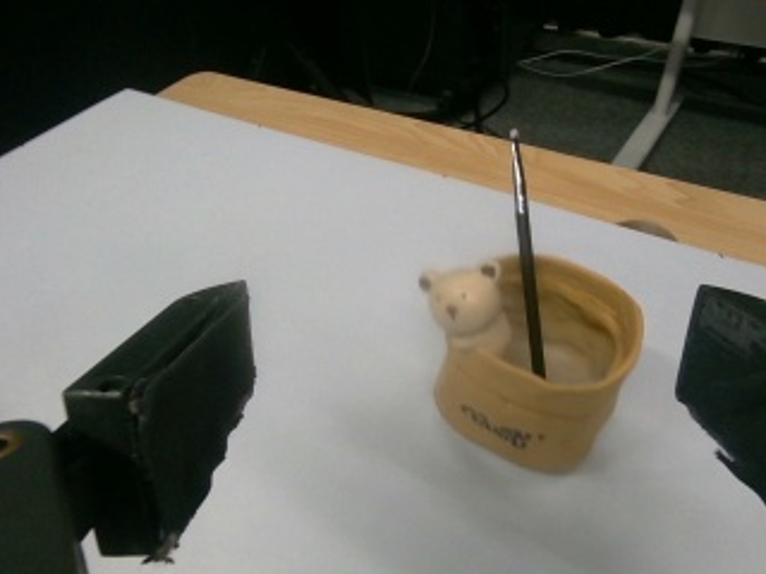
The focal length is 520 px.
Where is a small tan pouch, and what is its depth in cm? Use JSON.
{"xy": [532, 417], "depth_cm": 20.6}
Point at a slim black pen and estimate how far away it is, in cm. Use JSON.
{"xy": [527, 271], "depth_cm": 22.9}
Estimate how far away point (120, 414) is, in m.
0.063
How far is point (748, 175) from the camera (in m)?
1.387
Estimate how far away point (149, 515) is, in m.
0.067
